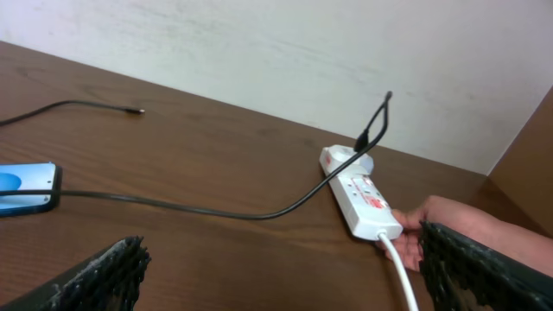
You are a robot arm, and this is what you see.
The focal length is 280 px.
Given the gripper's current pointing direction, how far ahead of the fingertips is the phone (metres)?
0.180 m

Estimate how far the phone sits to the left or right of the gripper tips. In metres, please.
Left: 0.248 m

what sideways move puts the gripper in line with the white power strip seen at <371, 220> (metres)?
Right: 0.110 m

